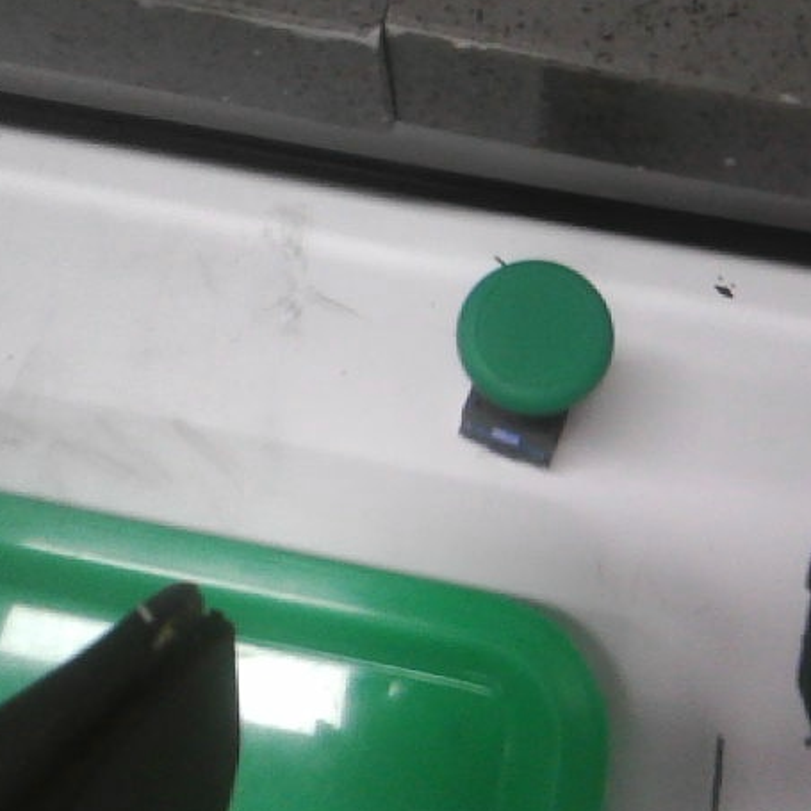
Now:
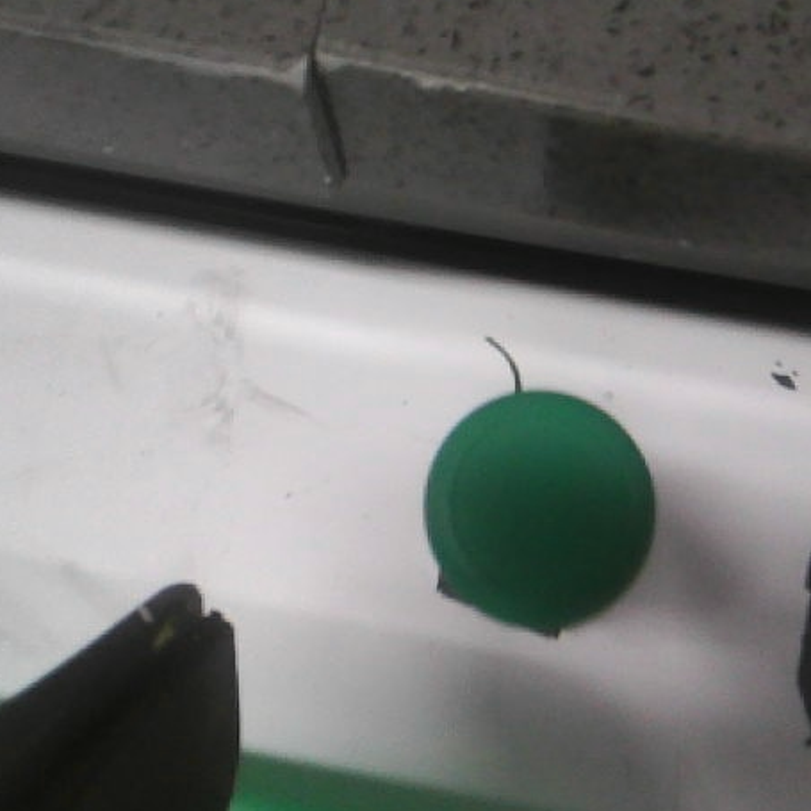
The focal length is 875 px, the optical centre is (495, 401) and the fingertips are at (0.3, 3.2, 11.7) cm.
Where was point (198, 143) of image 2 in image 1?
[295, 91]
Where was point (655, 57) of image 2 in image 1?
[614, 27]
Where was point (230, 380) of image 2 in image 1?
[299, 287]
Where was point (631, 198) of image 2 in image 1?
[600, 131]
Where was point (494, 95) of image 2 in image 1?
[506, 52]
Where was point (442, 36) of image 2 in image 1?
[471, 13]
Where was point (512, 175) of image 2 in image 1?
[516, 114]
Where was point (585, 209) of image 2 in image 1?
[568, 141]
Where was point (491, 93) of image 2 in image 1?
[503, 51]
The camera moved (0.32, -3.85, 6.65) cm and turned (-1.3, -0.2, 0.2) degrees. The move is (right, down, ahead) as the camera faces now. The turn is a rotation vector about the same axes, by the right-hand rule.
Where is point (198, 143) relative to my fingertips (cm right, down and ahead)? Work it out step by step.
Same point in image 1: (295, 91)
Lens distortion: small
With the camera's turn undone = (295, 91) rotated by (1.3, 0.2, -0.2) degrees = (295, 69)
Parallax in x = 295 − 198 = 97 px
Pixels from centre = 295 − 495 = -200 px
Depth = (focal length × move right − pixels from centre × move ahead) ÷ parallax = (875 × 0.32 − (-200) × 6.65) ÷ 97 = (280 − (-1330)) ÷ 97 = 1610 ÷ 97 = 16.6 cm
Right of the camera = (x − centre x) × depth ÷ focal length = (198 − 495) × 16.6 ÷ 875 = -5.6 cm
Down from the camera = (y − centre y) × depth ÷ focal length = (143 − 401) × 16.6 ÷ 875 = -4.9 cm
From the fingertips = (right, down, depth) − fingertips = (-5.6, -4.9, 16.6) − (0.3, 3.2, 11.7) = (-5.9, -8.1, 4.9) cm
Would closing now pinch that exact spot? no
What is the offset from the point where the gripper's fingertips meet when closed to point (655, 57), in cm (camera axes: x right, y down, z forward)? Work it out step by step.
Same point in image 1: (614, 27)
Lens distortion: small
With the camera's turn undone = (614, 27) rotated by (1.3, 0.2, -0.2) degrees = (617, 3)
Parallax in y = 3 − 57 = -54 px
Pixels from centre = 3 − 401 = -398 px
Depth = (focal length × move down − pixels from centre × move ahead) ÷ parallax = (875 × (-3.85) − (-398) × 6.65) ÷ (-54) = (-3368.75 − (-2646.7)) ÷ (-54) = -722.05 ÷ (-54) = 13.4 cm
Right of the camera = (x − centre x) × depth ÷ focal length = (655 − 495) × 13.4 ÷ 875 = 2.5 cm
Down from the camera = (y − centre y) × depth ÷ focal length = (57 − 401) × 13.4 ÷ 875 = -5.3 cm
From the fingertips = (right, down, depth) − fingertips = (2.5, -5.3, 13.4) − (0.3, 3.2, 11.7) = (2.2, -8.5, 1.7) cm
Would closing now pinch that exact spot? no
